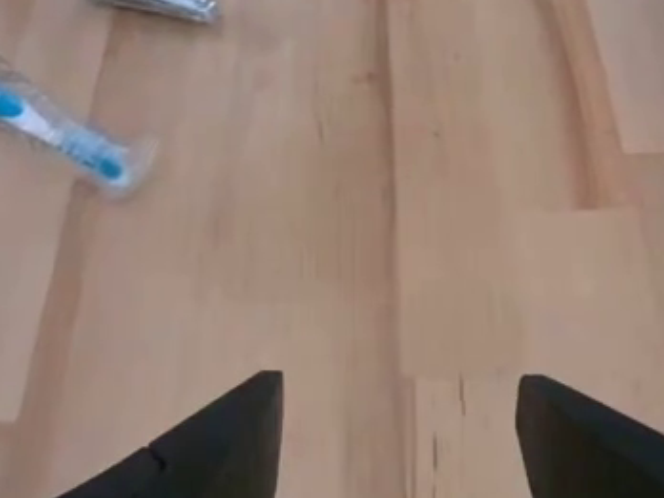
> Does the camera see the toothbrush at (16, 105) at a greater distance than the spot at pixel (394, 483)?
Yes.
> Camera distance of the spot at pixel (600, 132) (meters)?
Somewhere near 0.255 m.
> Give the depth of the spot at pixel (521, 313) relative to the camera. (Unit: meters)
That's 0.220 m.
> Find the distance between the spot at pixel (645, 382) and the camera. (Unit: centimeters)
Its depth is about 20.3 cm.
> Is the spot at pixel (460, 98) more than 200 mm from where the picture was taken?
Yes.
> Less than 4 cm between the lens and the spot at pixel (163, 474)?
No.
